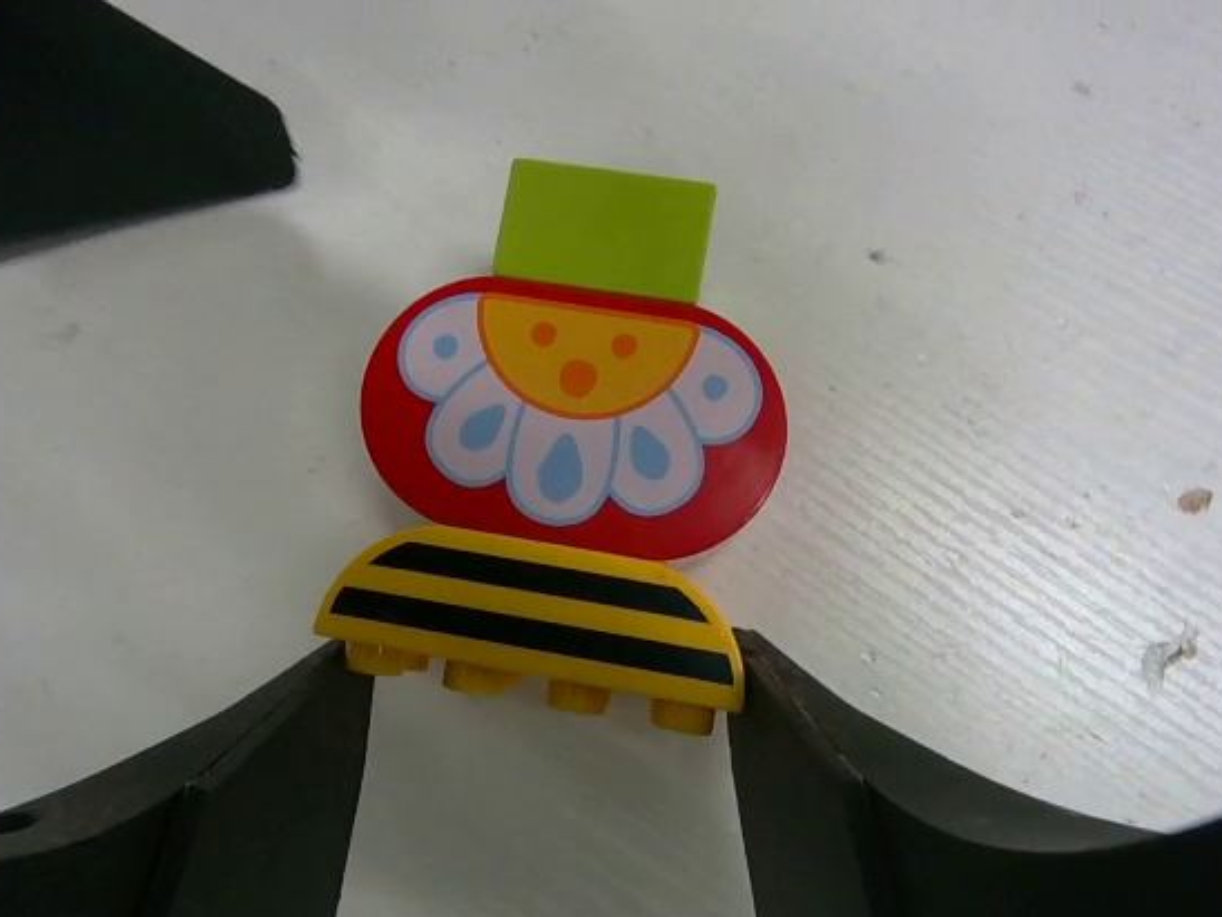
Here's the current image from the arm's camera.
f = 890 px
Would a 2.9cm slot accommodate the lime green brick at x=607, y=230 widthwise? Write 1 for yes and 0 for no. -> 1
How big is the lime green brick at x=607, y=230 along its longest side? -> 3.1cm.
